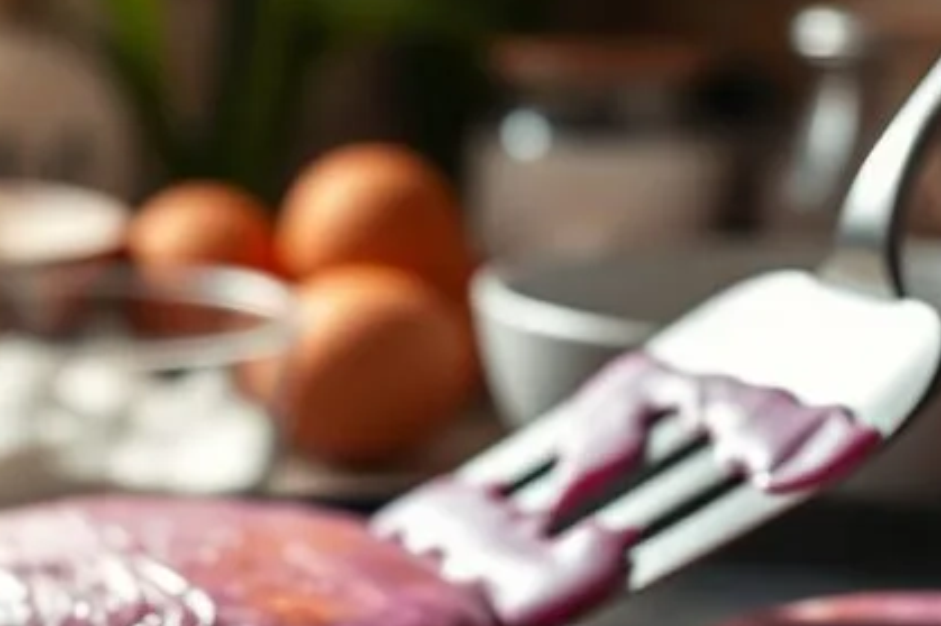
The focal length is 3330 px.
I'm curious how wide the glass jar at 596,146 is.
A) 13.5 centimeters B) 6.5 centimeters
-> B) 6.5 centimeters
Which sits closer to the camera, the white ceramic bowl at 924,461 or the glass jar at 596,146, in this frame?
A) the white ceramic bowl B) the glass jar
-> A) the white ceramic bowl
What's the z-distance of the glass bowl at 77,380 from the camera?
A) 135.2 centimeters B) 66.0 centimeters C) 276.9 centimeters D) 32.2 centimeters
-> B) 66.0 centimeters
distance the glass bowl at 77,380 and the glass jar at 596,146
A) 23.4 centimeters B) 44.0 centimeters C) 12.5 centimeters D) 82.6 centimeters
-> A) 23.4 centimeters
